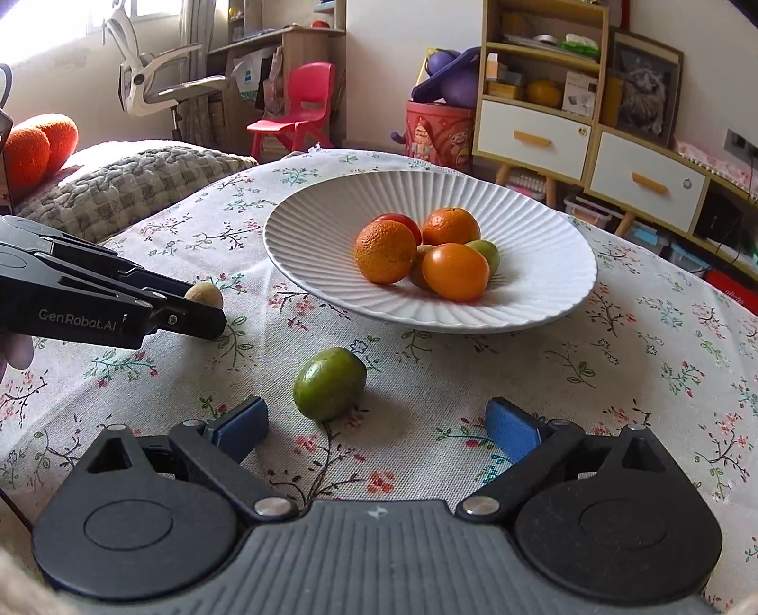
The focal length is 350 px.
How wide must the gripper open to fit around the green fruit at pixel (329, 383) in cm? Just the number.
3.3
Not the pixel distance, the real one: how far is the quilted cushion at pixel (128, 185) from the white ribbed plate at pixel (545, 246) in cm? Just the number.
44.2
